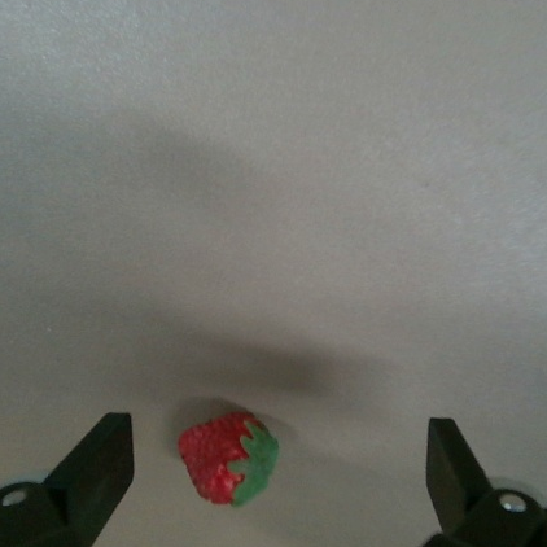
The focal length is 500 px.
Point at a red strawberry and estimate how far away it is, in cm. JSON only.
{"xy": [228, 451], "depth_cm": 17.4}
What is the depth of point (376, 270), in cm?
18.6
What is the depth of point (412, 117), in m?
0.177
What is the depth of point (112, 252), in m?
0.183
